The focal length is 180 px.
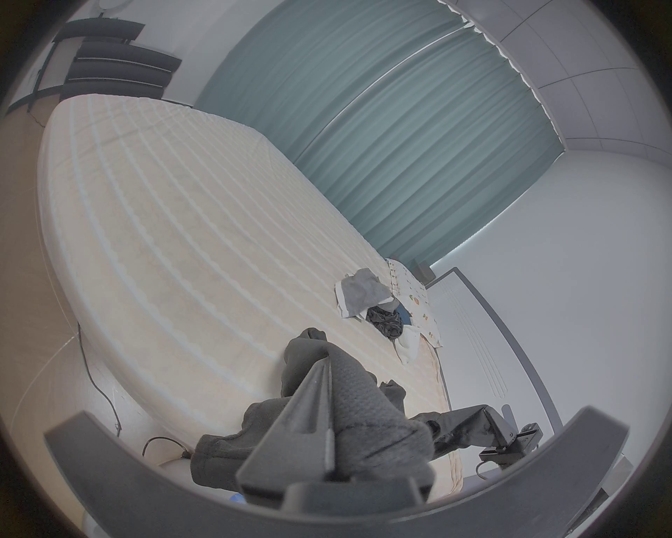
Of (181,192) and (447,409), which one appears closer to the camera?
(181,192)

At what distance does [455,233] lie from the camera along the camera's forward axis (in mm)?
1626

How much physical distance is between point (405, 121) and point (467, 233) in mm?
1237

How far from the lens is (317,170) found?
160.0cm

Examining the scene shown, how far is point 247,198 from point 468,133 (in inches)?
74.99

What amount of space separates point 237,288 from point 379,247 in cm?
164.9

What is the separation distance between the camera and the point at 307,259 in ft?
2.000

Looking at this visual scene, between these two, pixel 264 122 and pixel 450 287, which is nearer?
pixel 450 287

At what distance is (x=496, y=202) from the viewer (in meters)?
1.384

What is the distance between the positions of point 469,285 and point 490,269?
0.666 ft

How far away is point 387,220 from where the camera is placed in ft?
5.555

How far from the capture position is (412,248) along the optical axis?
1785mm

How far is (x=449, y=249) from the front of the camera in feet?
5.602

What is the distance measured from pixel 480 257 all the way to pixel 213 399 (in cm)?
177.8

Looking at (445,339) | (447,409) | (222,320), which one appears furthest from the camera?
(445,339)

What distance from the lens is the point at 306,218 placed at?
823 mm

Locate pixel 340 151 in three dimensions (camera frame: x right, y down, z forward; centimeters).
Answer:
(4.3, -107.3, 148.8)

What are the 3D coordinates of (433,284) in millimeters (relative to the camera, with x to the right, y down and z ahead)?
(874, 140, 1490)

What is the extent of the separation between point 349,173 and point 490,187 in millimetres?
1410

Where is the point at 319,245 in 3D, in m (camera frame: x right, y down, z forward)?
(-0.065, -0.098, 0.747)

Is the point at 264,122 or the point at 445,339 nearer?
the point at 445,339

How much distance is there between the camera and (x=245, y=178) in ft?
2.018

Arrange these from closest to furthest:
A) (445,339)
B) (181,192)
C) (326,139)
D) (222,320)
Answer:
(222,320)
(181,192)
(445,339)
(326,139)
